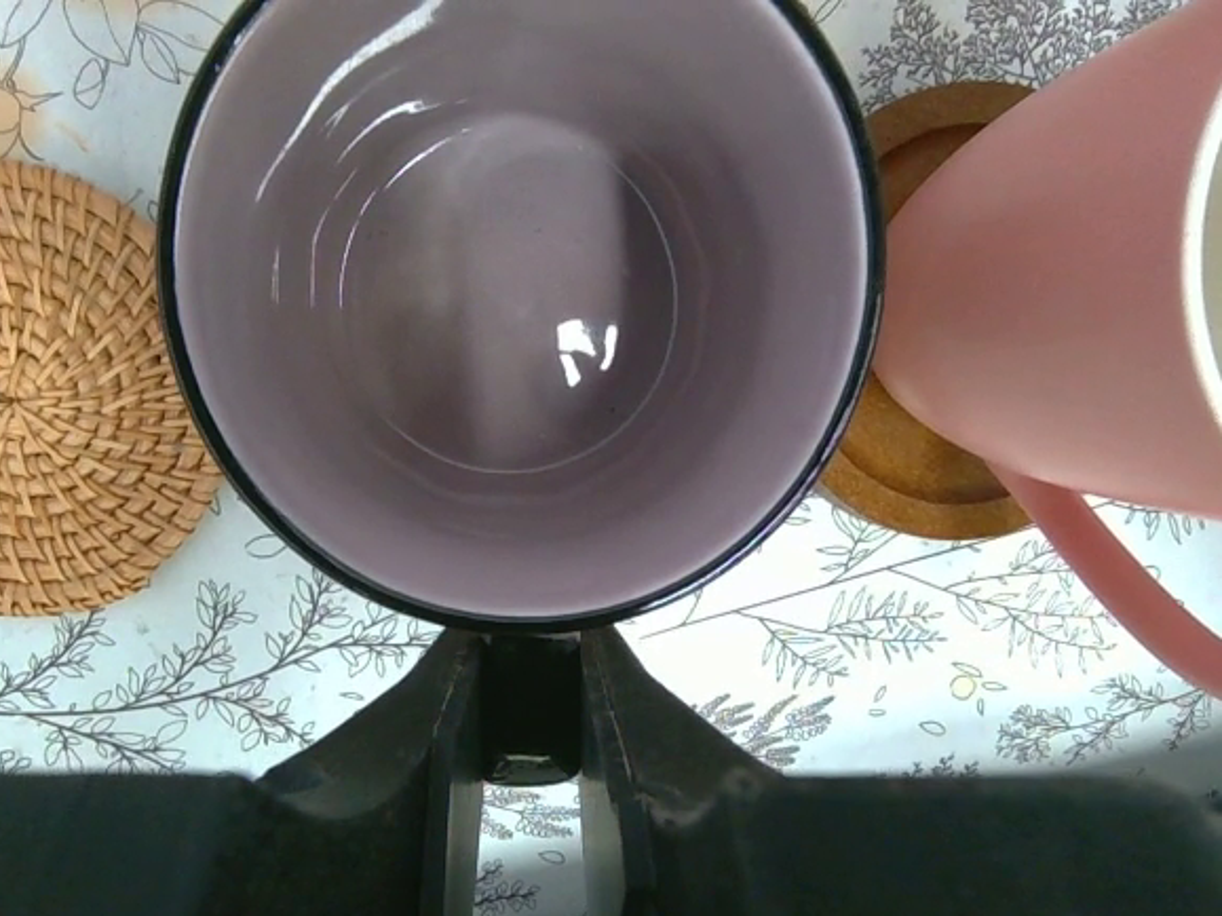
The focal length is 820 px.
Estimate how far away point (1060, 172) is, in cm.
11.7
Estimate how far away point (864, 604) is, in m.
0.219
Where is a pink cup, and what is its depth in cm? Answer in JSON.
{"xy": [1049, 332], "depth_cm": 12.2}
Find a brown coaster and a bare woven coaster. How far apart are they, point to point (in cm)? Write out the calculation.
Brown coaster: at (900, 475), depth ≈ 20.4 cm
Bare woven coaster: at (43, 469), depth ≈ 18.2 cm
Offset in the image plane ≈ 20.0 cm
Depth offset = 20.4 − 18.2 = 2.2 cm
Straight-line distance = √(offset in the image plane² + depth offset²) = √(20.0² + 2.2²) = 20.1 cm
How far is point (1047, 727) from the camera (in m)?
0.232
